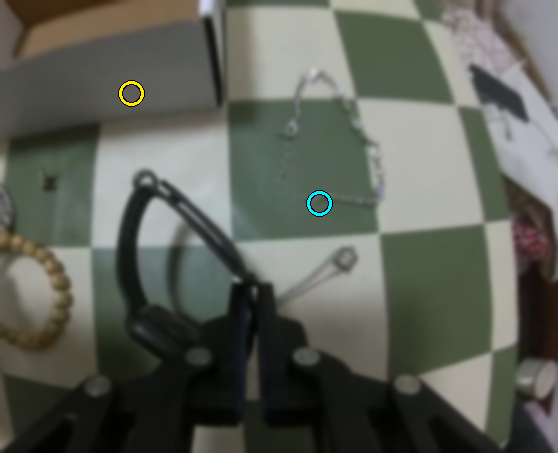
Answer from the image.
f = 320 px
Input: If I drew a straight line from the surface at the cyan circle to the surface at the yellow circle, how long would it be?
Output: 4.3 inches
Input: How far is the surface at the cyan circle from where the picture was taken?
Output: 6.4 inches
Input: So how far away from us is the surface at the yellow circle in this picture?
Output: 5.5 inches
